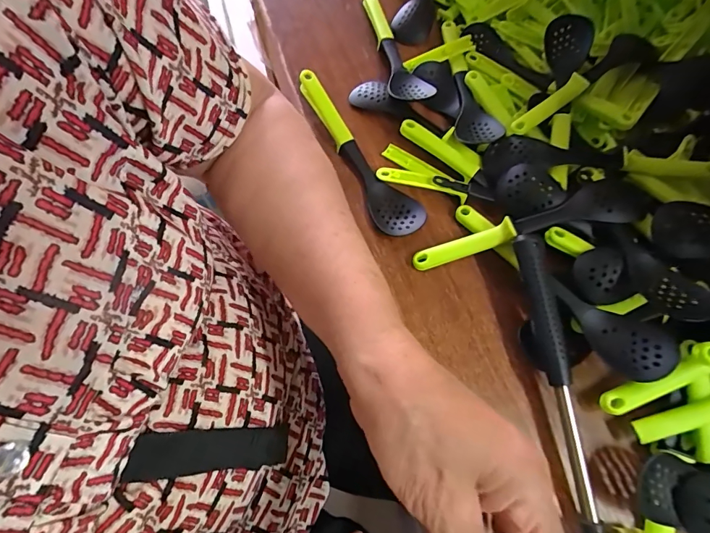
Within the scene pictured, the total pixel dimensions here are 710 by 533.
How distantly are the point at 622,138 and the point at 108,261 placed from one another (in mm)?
392

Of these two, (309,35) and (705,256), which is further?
(309,35)

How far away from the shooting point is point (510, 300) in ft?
1.019

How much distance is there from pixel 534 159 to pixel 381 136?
5.20 inches

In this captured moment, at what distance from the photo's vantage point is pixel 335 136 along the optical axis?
352 mm

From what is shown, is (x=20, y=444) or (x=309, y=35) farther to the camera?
(x=309, y=35)

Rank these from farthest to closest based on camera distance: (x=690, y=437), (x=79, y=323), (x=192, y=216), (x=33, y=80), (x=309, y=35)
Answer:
1. (x=309, y=35)
2. (x=690, y=437)
3. (x=192, y=216)
4. (x=79, y=323)
5. (x=33, y=80)

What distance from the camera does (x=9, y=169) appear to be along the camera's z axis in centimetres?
13.0

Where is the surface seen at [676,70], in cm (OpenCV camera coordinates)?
(29.1, -17.7, 36.5)

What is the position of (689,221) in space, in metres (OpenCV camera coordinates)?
(0.234, -0.031, 0.282)

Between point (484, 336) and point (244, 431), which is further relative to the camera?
point (484, 336)

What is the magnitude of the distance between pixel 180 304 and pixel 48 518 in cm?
10.0

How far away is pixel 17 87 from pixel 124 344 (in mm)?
105

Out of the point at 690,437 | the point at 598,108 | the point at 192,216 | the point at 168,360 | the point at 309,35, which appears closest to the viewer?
the point at 168,360

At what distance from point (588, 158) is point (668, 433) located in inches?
8.02

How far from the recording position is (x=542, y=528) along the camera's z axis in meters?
0.168

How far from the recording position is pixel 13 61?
0.435 ft

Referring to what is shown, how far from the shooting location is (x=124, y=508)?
0.678 ft

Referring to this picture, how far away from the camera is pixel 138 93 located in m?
0.188

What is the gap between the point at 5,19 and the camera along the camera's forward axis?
13.0cm

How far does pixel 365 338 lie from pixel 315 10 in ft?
1.262

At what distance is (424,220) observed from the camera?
32.5 cm

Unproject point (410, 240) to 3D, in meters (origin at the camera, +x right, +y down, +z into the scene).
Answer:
(0.044, -0.021, 0.320)
